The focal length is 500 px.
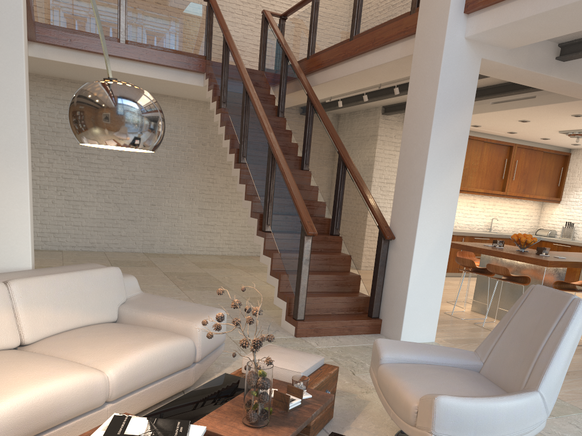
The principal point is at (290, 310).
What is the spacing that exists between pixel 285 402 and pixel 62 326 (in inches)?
64.9

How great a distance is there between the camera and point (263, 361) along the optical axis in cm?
201

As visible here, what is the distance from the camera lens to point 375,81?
6381 millimetres

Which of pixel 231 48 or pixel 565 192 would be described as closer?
pixel 231 48

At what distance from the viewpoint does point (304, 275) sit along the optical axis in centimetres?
481

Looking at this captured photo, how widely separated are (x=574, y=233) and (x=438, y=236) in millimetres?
7448

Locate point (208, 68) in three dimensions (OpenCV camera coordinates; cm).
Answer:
(-127, -374, 764)

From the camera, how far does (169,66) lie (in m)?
7.49

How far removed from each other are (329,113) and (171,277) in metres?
5.35

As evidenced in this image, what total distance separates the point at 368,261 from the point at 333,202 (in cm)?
108

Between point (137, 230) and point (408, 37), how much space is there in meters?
5.98

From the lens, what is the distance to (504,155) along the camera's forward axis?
1000cm

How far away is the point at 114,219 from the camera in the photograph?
9.07 m

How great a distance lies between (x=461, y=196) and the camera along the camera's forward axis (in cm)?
1029

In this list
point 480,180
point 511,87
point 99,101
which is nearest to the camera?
point 99,101

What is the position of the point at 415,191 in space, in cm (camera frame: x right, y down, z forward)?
(119, -114, 475)

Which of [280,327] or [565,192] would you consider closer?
[280,327]

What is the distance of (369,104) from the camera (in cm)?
894

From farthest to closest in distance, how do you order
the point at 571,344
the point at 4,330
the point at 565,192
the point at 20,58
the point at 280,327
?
1. the point at 565,192
2. the point at 280,327
3. the point at 20,58
4. the point at 4,330
5. the point at 571,344

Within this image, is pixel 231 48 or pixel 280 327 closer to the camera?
pixel 280 327

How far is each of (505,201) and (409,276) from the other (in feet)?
23.7

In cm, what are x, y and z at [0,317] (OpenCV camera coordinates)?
(-163, 4, 277)

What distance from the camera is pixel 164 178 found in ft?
30.3
